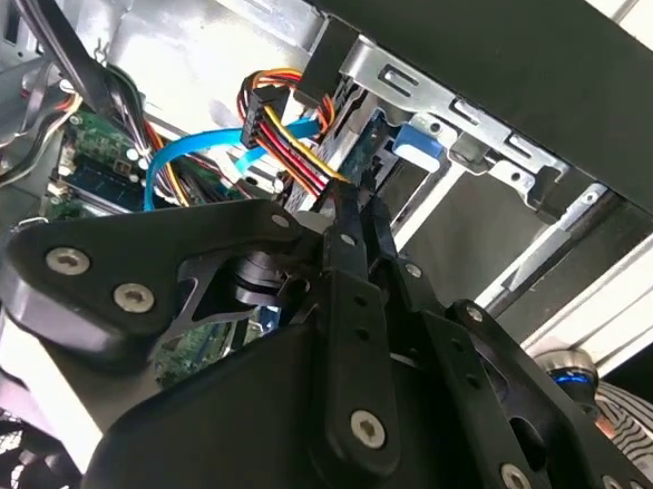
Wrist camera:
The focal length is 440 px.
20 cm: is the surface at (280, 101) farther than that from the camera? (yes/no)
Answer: no
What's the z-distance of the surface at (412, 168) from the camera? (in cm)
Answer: 16.3 cm
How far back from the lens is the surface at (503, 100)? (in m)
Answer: 0.127 m
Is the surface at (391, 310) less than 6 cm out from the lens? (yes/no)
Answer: no
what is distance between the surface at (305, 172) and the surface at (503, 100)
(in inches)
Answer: 2.7 in
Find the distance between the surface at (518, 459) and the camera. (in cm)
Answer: 7.2 cm
